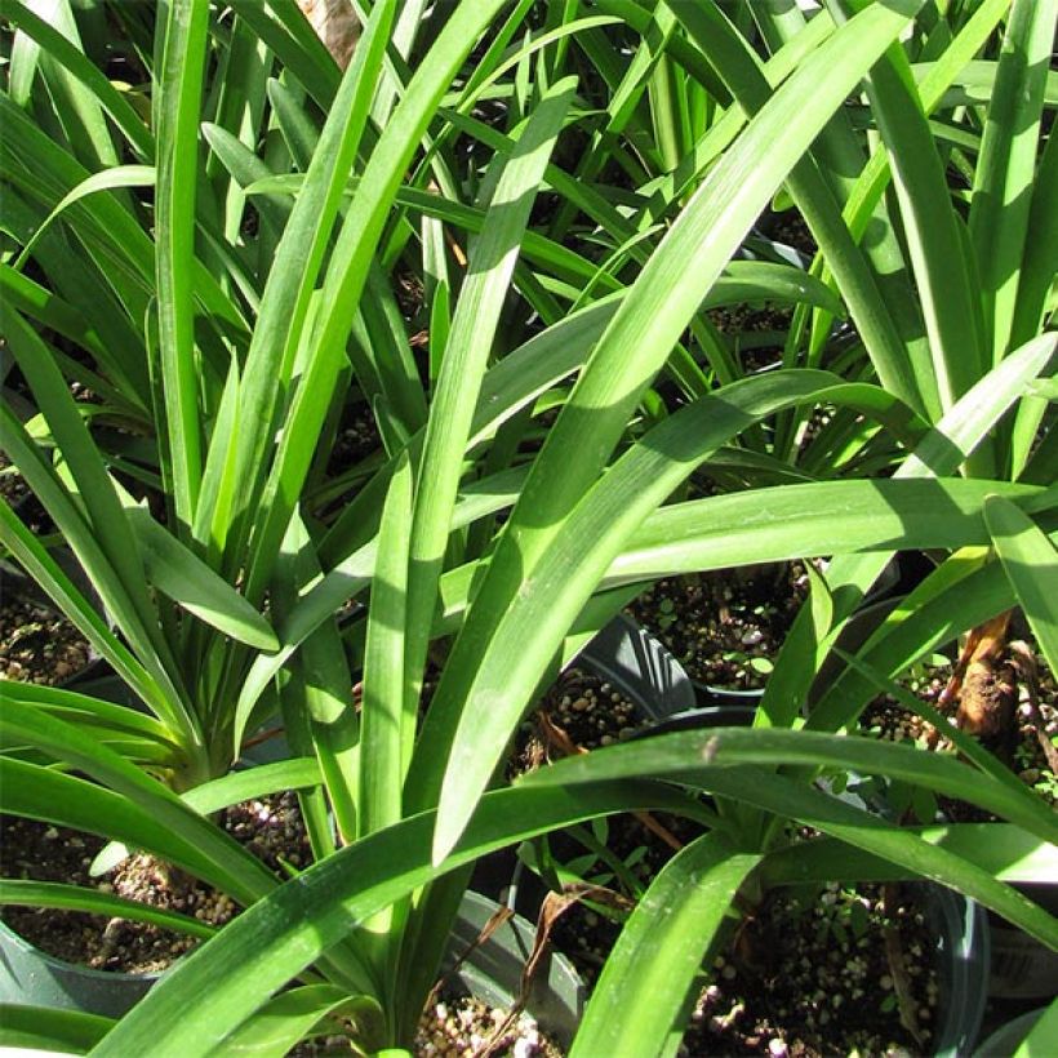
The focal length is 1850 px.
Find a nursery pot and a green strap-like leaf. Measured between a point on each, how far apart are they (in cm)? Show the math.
Nursery pot: at (509, 967), depth ≈ 70.8 cm
Green strap-like leaf: at (472, 359), depth ≈ 65.1 cm
Offset across the image ≈ 22.8 cm
Depth offset = 70.8 - 65.1 = 5.7 cm
Total distance = √(offset across the image² + depth offset²) = √(22.8² + 5.7²) = 23.5 cm
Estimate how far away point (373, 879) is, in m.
0.58
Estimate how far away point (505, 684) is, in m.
0.55
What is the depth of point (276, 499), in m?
0.71
